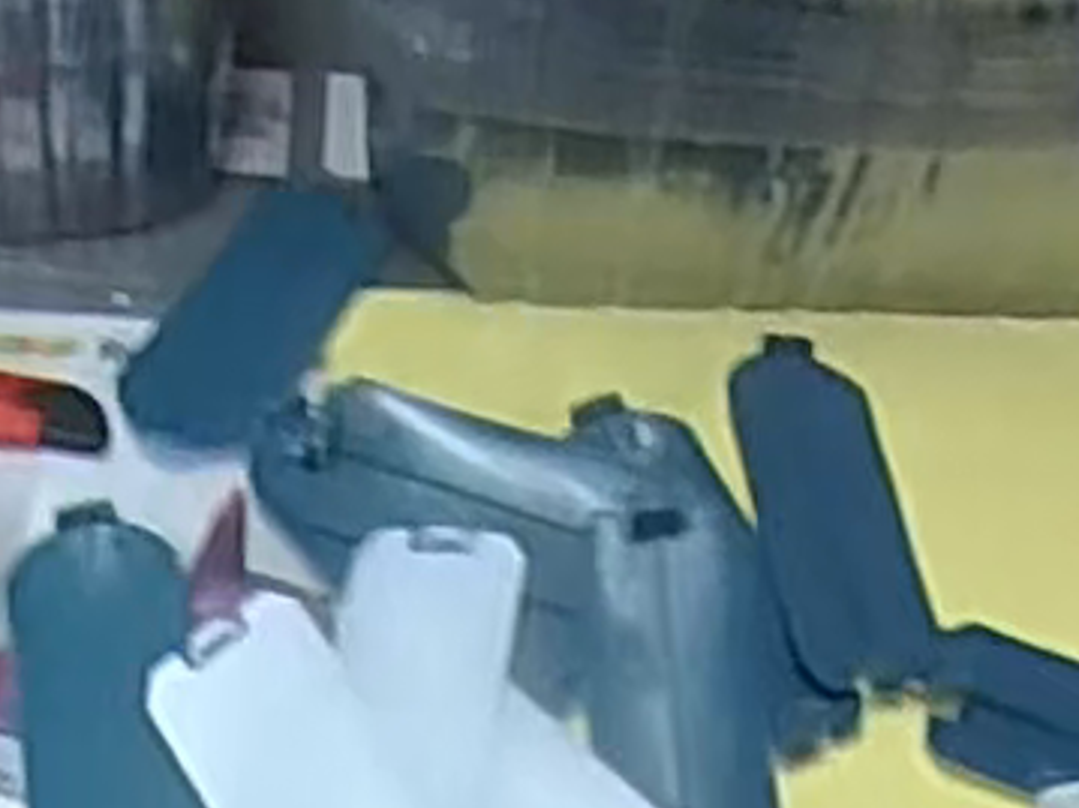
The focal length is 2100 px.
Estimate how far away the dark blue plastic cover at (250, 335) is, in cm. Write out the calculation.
Edges: (356, 194), (157, 442)
Real span ≈ 6.8 cm
Apparent span = √((356 − 157)² + (442 − 194)²) = 318 px
Depth = focal length × real span ÷ apparent span = 2100 × 6.8 ÷ 318 = 44.9 cm
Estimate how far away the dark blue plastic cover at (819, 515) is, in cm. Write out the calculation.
Edges: (771, 336), (880, 691)
Real span ≈ 7.5 cm
Apparent span = √((880 − 771)² + (691 − 336)²) = 371 px
Depth = focal length × real span ÷ apparent span = 2100 × 7.5 ÷ 371 = 42.5 cm
